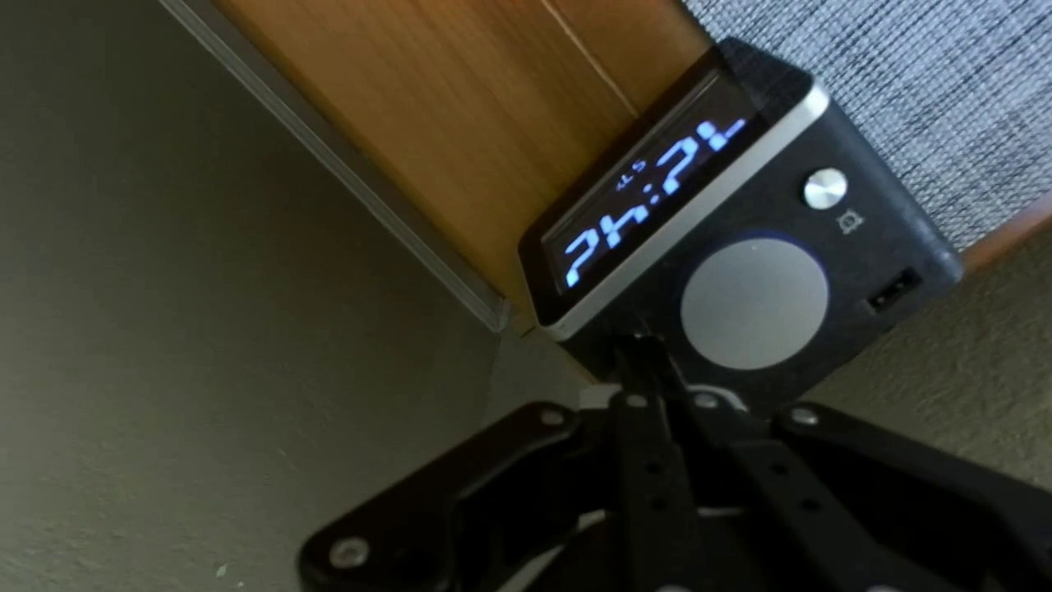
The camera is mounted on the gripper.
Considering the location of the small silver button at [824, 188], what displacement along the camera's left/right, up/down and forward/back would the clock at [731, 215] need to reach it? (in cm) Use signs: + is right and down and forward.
(2.2, -0.6, -0.5)
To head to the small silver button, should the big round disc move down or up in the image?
up
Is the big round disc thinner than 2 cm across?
No.
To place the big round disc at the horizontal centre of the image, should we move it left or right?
left
